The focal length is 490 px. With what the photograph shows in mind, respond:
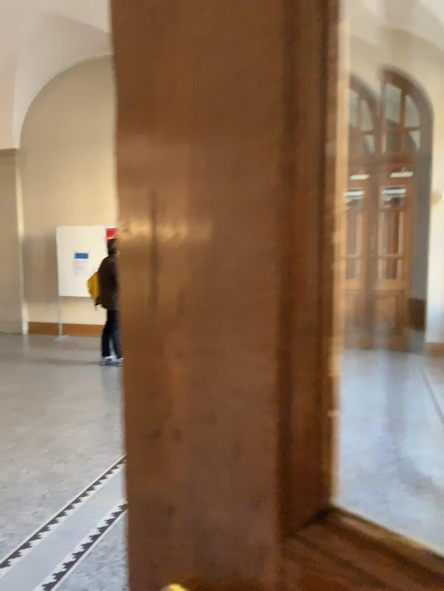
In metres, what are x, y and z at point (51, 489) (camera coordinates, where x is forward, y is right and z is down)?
(3.18, -1.11, 1.31)

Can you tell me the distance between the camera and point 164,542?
0.31 metres

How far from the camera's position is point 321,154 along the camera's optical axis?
0.23m

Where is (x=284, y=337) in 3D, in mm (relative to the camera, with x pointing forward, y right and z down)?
(237, 31, 23)

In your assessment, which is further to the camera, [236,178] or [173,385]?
[173,385]

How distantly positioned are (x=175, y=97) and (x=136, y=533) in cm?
27

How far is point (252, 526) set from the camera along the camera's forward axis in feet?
0.81

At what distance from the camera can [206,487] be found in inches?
10.8

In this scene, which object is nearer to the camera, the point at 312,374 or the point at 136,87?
the point at 312,374

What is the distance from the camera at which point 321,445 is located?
0.77 feet

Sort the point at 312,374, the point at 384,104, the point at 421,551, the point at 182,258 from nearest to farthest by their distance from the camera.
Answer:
1. the point at 421,551
2. the point at 312,374
3. the point at 182,258
4. the point at 384,104

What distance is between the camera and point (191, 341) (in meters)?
0.27

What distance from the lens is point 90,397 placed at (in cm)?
486

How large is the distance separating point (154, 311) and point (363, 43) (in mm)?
1599

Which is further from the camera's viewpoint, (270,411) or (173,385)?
(173,385)

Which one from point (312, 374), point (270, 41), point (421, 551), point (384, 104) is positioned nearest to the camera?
point (421, 551)

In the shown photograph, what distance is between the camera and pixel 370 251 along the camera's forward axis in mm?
1692

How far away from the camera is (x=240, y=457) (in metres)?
0.25

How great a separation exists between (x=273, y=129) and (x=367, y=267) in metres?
1.56

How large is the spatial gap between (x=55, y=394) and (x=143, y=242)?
5038 millimetres

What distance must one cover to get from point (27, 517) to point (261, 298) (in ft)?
10.5

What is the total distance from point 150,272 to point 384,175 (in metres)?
1.58

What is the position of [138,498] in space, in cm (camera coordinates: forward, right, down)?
(31, -5, 13)
